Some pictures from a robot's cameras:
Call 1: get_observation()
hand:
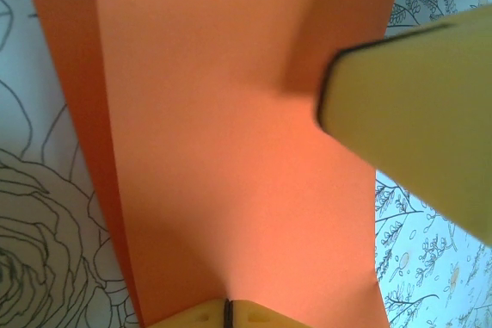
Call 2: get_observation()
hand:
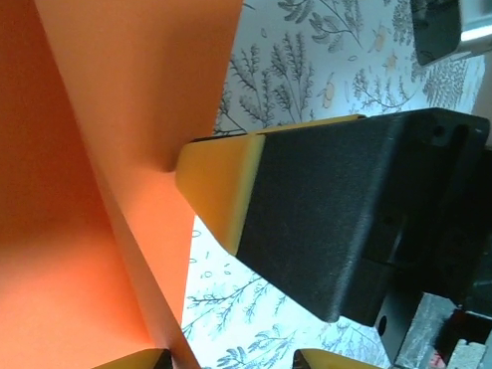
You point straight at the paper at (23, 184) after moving 2.2 inches left and 1.4 inches up.
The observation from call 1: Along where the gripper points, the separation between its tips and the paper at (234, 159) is 0.4 inches.
